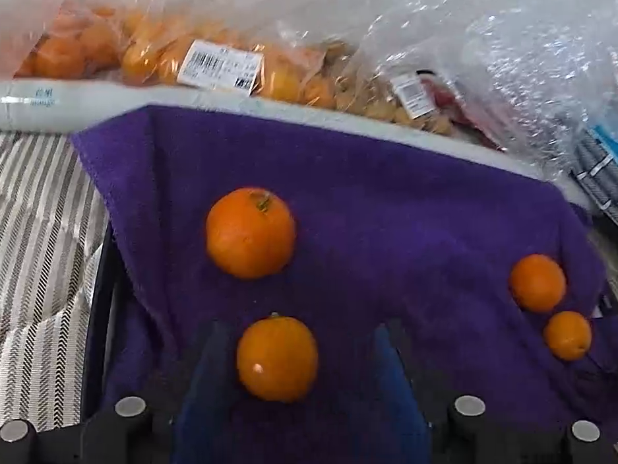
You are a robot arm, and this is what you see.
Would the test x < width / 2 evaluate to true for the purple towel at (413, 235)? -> No
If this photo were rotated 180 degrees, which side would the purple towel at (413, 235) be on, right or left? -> Left
